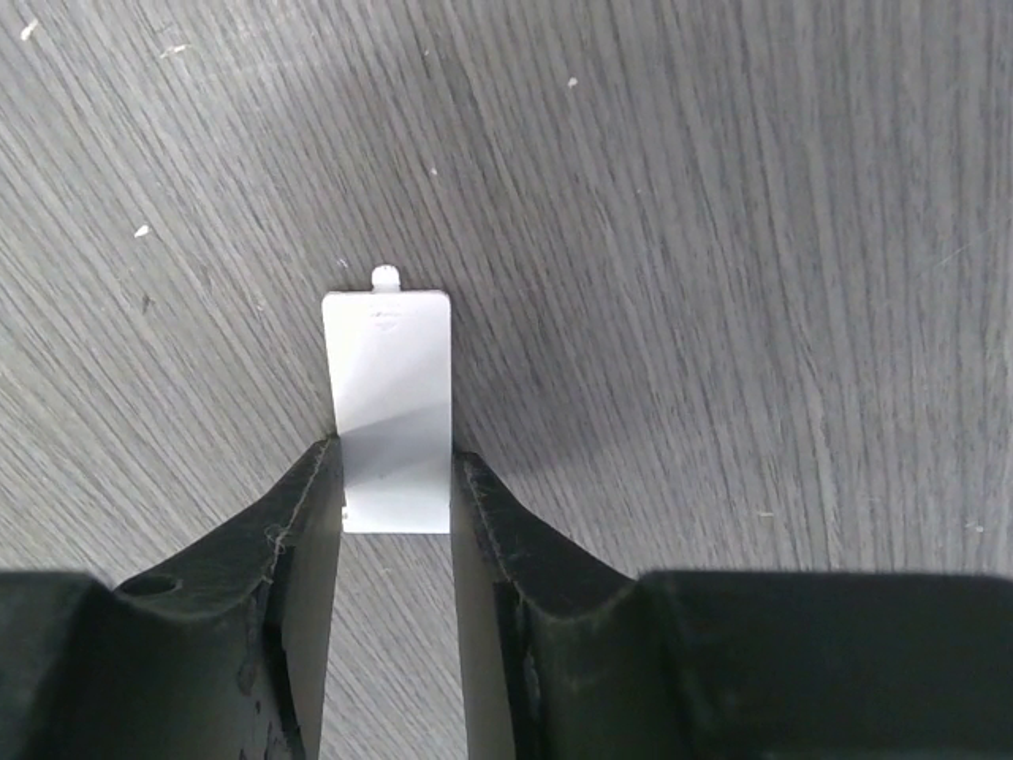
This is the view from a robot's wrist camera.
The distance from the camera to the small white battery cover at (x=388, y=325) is 13.1 cm.
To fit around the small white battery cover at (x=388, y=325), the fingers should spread 2.4 cm.
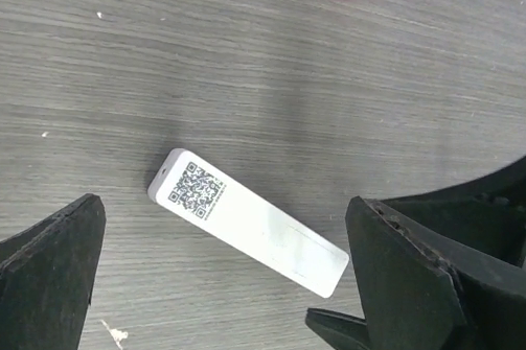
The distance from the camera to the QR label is 26.3 cm.
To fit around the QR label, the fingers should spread 2.6 cm.
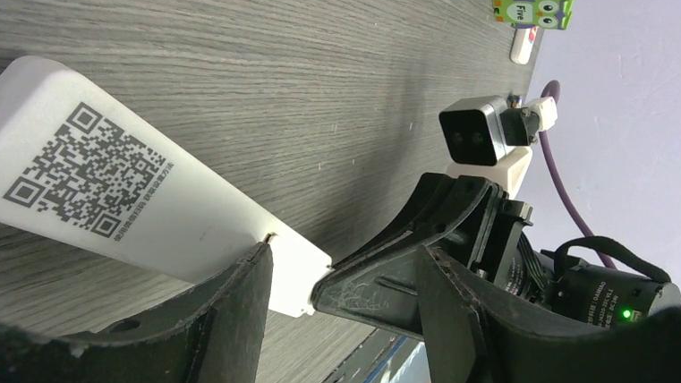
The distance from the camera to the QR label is 9.1 cm.
